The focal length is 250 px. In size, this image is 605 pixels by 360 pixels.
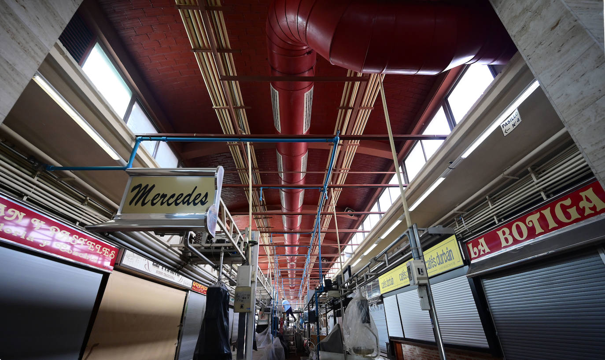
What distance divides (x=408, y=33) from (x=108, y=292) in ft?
21.0

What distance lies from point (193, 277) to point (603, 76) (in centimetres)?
559

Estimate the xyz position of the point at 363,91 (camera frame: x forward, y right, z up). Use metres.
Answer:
(4.67, 1.16, 1.67)

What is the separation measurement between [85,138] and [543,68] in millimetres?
5117

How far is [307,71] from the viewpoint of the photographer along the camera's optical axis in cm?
402

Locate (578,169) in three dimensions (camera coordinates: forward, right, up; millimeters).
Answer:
(3227, 3612, 141)

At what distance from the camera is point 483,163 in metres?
4.07

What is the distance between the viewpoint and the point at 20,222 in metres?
3.12

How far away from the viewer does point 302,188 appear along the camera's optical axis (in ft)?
22.9

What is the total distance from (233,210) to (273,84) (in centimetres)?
778

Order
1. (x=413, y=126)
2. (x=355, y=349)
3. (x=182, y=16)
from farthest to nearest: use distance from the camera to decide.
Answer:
(x=413, y=126), (x=355, y=349), (x=182, y=16)

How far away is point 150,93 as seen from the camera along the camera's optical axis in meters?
5.85

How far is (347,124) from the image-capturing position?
546 centimetres

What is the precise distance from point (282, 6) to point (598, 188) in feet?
14.3

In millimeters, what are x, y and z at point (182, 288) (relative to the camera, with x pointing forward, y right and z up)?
(7562, -3677, -3339)

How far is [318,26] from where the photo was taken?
2.73m

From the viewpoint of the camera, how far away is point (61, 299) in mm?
3811

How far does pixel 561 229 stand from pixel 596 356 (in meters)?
1.51

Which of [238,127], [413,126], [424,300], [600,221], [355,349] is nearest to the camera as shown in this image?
[424,300]

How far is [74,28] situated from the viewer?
3.84 m

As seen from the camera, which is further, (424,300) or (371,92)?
(371,92)

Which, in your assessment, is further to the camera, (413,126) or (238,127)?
(413,126)

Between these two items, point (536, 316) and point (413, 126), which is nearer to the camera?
point (536, 316)
